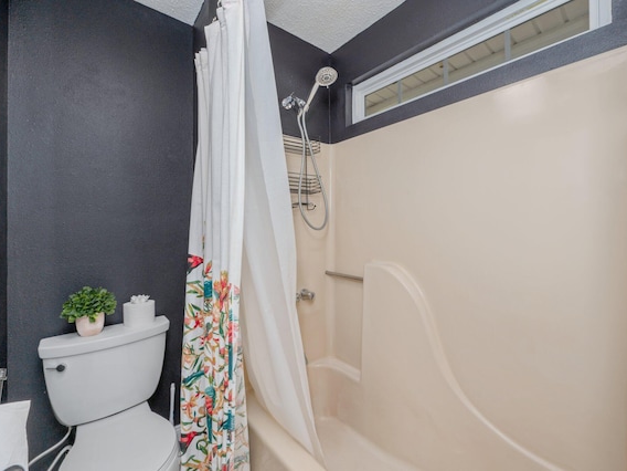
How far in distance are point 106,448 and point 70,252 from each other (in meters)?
0.86

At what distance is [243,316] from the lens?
1.16 meters

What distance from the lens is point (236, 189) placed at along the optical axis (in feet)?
3.22

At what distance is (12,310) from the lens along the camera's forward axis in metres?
1.25

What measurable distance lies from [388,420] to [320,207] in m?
1.26

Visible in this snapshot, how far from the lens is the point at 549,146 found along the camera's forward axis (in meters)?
1.00

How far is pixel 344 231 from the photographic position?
1.82 meters

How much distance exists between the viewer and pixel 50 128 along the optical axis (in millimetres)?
1316

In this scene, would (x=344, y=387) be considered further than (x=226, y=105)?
Yes

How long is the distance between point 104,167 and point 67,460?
123cm

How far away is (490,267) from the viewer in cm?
115

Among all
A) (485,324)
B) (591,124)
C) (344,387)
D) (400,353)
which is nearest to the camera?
(591,124)

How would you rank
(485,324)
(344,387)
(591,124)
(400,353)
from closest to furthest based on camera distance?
(591,124) < (485,324) < (400,353) < (344,387)

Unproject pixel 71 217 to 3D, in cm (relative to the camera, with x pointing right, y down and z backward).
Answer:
(-115, -9, -136)

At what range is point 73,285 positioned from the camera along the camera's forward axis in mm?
1366

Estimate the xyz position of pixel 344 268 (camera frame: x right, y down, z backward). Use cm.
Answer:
(21, 21, -181)

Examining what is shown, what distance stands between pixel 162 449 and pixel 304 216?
1.25 m

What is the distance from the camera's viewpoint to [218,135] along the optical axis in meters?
1.10

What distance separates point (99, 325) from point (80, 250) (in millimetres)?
381

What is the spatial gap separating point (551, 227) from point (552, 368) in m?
0.51

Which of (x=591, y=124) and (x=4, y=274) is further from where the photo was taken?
(x=4, y=274)

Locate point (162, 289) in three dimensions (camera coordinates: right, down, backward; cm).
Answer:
(-84, 30, -160)

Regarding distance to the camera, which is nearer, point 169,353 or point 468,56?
point 468,56
